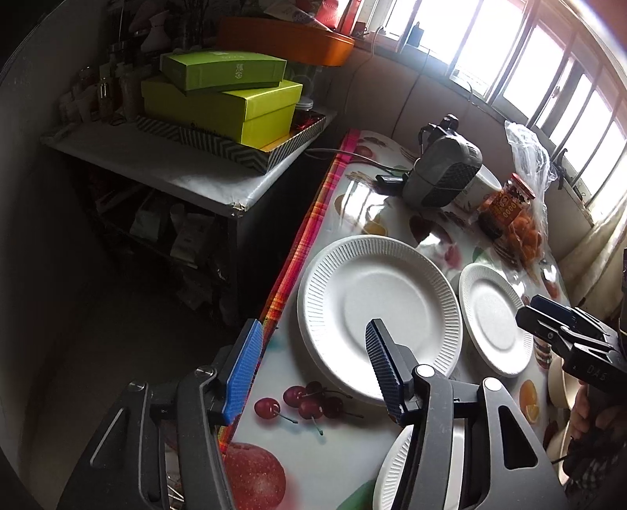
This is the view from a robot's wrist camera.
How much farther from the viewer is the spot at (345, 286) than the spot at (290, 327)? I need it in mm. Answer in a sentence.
That's about 30 millimeters.
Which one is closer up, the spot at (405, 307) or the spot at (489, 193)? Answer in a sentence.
The spot at (405, 307) is closer.
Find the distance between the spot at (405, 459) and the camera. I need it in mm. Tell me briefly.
Maybe 143 millimeters.
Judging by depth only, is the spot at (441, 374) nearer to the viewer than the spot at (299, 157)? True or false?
True.
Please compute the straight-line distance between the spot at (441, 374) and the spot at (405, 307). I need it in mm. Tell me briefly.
~172 millimeters
